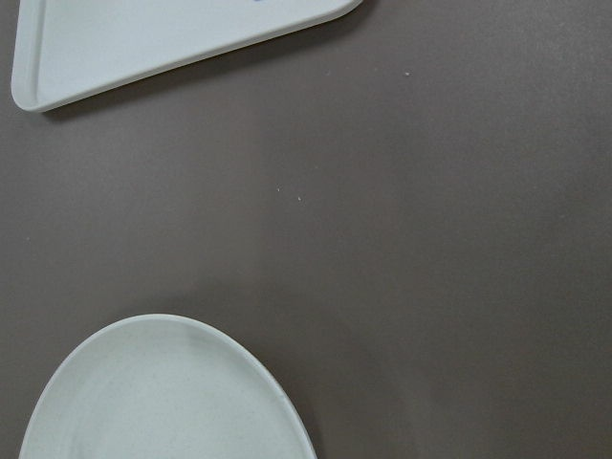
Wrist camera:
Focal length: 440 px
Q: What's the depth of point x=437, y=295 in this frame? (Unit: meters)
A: 0.211 meters
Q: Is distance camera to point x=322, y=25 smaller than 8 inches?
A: no
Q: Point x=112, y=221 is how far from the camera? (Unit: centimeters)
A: 30.2 centimeters
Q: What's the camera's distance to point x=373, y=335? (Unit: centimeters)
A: 21.9 centimeters
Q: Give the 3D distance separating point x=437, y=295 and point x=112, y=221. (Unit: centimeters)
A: 21.9 centimeters
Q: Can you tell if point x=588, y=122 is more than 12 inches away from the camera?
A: no
